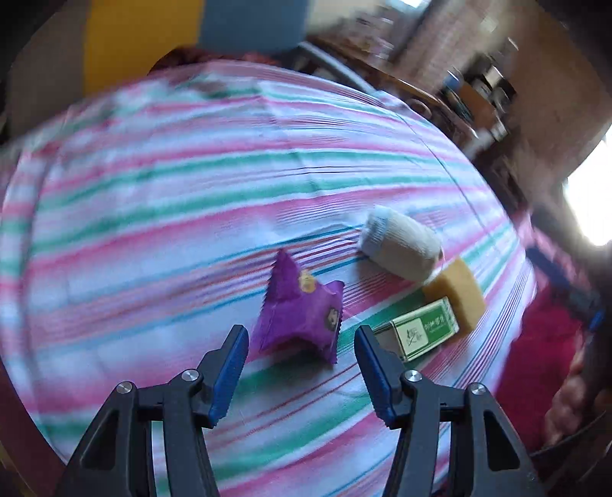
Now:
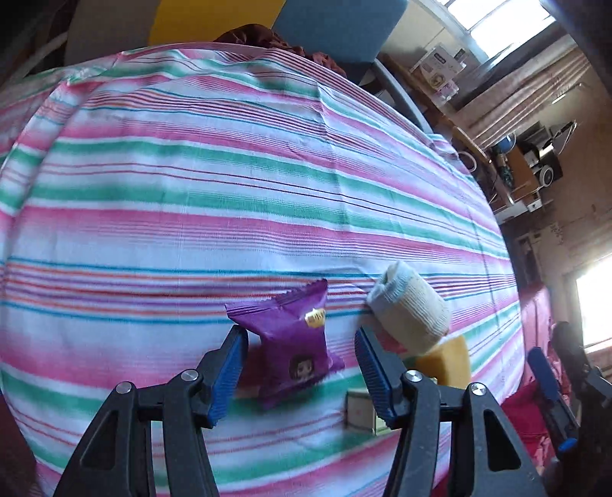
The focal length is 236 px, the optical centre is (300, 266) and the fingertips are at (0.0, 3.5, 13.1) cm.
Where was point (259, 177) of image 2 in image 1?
[230, 174]
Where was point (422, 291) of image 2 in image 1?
[404, 223]
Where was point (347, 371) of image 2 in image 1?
[362, 314]
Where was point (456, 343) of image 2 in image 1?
[458, 268]
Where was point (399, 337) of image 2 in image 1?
[398, 271]
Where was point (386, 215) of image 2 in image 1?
[353, 173]
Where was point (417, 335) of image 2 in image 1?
[414, 264]
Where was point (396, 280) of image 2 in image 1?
[377, 220]
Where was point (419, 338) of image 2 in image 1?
[417, 267]
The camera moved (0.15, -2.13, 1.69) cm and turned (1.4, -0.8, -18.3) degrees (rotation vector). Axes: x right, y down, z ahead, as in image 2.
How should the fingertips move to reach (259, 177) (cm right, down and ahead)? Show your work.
Same point in image 1: (230, 174)
Lens distortion: too large to triangulate
Estimated depth: about 17.7 cm
Right of the camera: about -3.3 cm
Down from the camera: about -7.2 cm
From the fingertips = (right, down, depth) - fingertips = (-3.3, -7.2, 17.7) - (0.0, 3.5, 13.1) = (-3.3, -10.7, 4.6) cm
Is that point where the fingertips would close? no
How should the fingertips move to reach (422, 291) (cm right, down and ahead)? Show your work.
Same point in image 1: (404, 223)
Lens distortion: too large to triangulate
Estimated depth: about 15.9 cm
Right of the camera: about 9.1 cm
Down from the camera: about 1.8 cm
From the fingertips = (right, down, depth) - fingertips = (9.1, 1.8, 15.9) - (0.0, 3.5, 13.1) = (9.1, -1.7, 2.8) cm
Is that point where the fingertips would close? no
